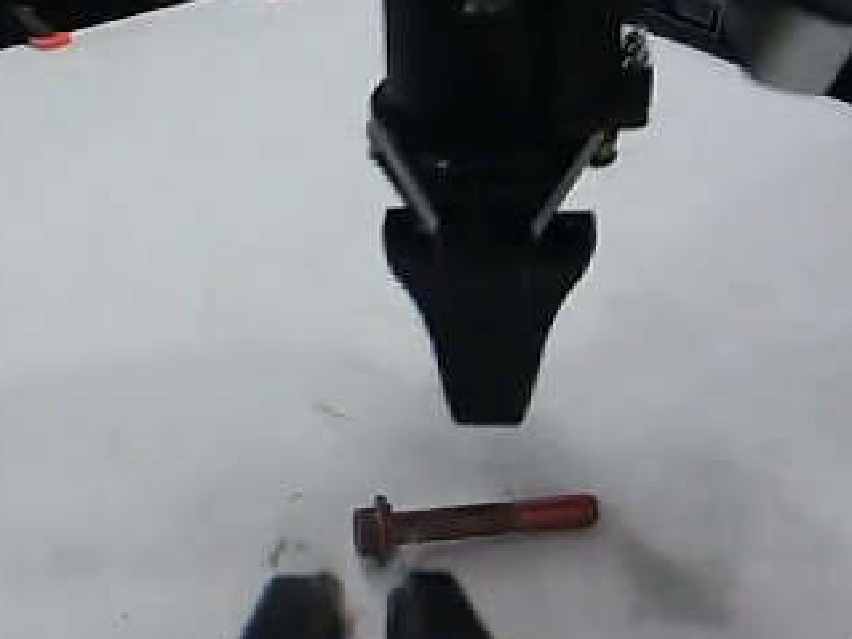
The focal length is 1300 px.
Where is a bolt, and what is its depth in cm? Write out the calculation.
Position in the image: (383, 533)
Edge pixels: (353, 529), (570, 529)
Size in the image = 570 - 353 = 217 px
Real size: about 6.5 cm
Distance from the camera = focal length * real size / size in the image = 1300 * 6.5 / 217 = 38.9 cm
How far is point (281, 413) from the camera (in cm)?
44.1
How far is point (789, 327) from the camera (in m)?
0.479
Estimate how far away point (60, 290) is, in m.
0.512
